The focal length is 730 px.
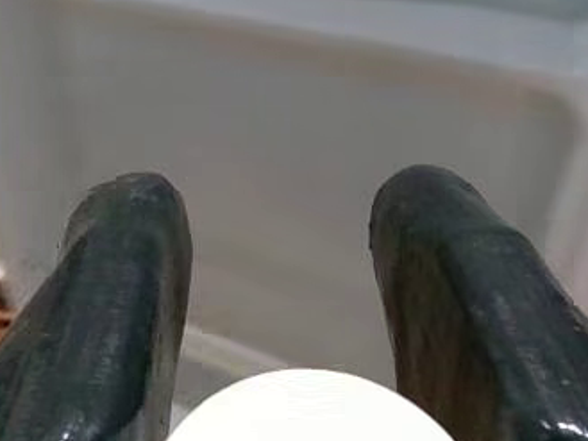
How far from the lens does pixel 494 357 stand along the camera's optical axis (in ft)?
0.22

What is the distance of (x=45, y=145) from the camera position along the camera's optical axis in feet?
1.45

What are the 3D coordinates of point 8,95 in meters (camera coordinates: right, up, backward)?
(-0.175, 0.076, -0.422)

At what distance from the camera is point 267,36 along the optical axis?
0.34 meters

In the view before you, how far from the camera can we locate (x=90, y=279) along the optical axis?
68 mm

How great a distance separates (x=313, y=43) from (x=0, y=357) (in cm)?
28.8

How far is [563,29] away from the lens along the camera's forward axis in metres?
0.30

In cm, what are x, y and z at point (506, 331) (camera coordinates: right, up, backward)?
(1.9, -1.0, -6.7)

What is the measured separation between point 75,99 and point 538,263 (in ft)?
1.25

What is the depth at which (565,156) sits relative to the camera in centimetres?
31.6

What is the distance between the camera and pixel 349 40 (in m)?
0.33

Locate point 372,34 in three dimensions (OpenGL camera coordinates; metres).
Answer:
(0.035, 0.084, -0.322)

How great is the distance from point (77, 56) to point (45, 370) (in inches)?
14.28

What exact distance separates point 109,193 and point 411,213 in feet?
0.12

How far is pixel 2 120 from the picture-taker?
433mm

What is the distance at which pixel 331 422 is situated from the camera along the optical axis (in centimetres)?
6.4
